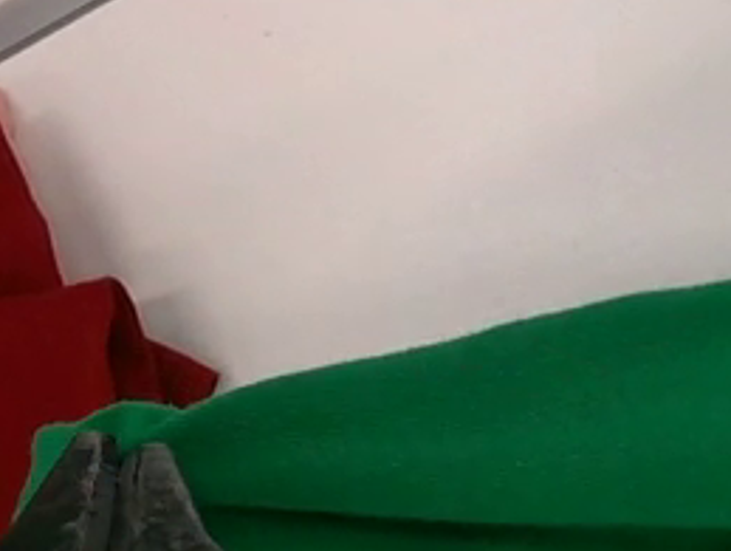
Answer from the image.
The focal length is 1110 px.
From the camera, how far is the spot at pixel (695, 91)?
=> 14.2 in
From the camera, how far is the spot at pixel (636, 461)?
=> 7.9 in
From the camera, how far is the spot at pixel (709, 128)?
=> 14.0 in
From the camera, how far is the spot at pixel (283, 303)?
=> 15.6 in
